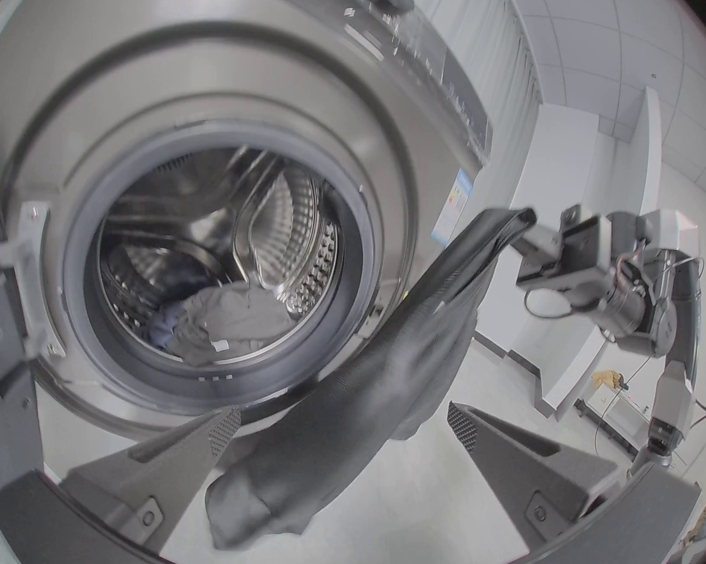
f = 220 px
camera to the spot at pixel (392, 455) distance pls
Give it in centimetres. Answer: 57.5 cm.
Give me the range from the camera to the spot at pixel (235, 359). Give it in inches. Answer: 11.5 in.
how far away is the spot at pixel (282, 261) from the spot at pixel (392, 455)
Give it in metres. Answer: 0.664 m.
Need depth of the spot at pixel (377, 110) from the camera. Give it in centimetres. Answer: 18.0 cm.
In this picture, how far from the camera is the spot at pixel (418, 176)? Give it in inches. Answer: 9.8 in.
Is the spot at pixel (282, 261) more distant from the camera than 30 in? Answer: No.
